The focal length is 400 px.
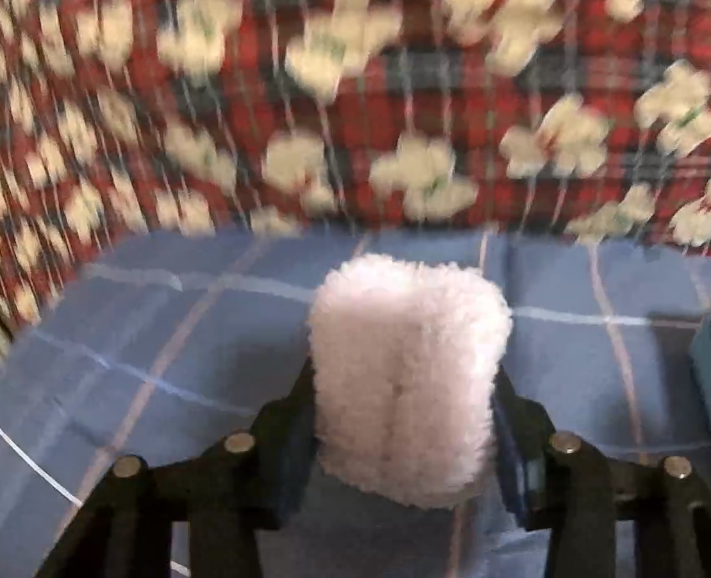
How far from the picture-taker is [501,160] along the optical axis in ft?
0.812

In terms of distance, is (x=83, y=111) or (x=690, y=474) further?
(x=83, y=111)

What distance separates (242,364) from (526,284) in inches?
7.45

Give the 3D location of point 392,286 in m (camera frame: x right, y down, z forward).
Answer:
(0.011, -0.001, 0.118)

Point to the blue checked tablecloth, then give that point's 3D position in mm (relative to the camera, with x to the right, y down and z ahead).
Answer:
[125, 342], at (-164, 39, 242)

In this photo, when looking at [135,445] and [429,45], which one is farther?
[429,45]

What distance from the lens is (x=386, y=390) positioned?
0.102 metres

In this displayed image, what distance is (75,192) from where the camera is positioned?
1.322 feet

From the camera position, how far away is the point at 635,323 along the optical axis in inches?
7.93

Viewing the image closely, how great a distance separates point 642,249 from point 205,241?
0.387 metres

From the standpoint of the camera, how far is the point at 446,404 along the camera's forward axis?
9.6 centimetres

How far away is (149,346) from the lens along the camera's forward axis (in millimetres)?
237

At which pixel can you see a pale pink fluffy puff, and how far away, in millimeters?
(408, 381), 101 millimeters

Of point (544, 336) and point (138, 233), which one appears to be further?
point (138, 233)

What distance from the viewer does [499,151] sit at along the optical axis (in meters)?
0.243

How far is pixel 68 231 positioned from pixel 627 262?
2.094 feet

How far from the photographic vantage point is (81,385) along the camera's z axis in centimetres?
21.0

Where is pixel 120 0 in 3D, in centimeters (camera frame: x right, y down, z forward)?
(-20.2, -22.6, 21.0)

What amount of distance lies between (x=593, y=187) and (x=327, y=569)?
288 mm
